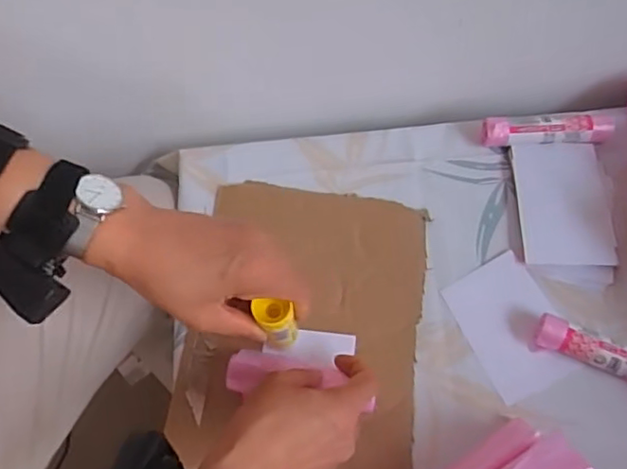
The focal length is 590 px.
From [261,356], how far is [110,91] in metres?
0.292

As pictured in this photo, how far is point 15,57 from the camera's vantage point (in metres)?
0.516

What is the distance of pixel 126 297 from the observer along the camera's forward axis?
52.4cm

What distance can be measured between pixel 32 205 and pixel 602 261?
0.466 m

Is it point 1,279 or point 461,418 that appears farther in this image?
point 461,418

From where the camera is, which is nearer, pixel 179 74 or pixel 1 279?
pixel 1 279

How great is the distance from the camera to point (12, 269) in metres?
0.379

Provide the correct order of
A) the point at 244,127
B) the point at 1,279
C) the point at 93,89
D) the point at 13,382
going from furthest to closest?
the point at 244,127, the point at 93,89, the point at 13,382, the point at 1,279

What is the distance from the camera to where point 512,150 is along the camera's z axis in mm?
576

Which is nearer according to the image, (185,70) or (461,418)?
(461,418)

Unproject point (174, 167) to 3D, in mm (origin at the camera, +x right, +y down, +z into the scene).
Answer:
(-150, -72, 639)

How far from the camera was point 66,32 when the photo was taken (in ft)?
1.684

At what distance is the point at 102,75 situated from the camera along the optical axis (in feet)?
1.814

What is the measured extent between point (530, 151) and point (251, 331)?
334mm

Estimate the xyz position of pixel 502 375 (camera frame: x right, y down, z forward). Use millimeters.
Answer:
(160, 120, 498)

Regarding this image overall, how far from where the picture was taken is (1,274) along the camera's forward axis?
0.382 metres

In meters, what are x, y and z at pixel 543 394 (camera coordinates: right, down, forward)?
(0.193, 0.135, 0.494)

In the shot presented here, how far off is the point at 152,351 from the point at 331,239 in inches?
21.16

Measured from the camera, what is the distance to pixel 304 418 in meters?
0.383

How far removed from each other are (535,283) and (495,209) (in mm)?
79

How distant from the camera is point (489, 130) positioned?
1.863 ft

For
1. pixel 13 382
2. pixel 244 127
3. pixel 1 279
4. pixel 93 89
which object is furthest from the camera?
pixel 244 127

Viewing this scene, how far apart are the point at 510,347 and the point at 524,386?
0.110ft
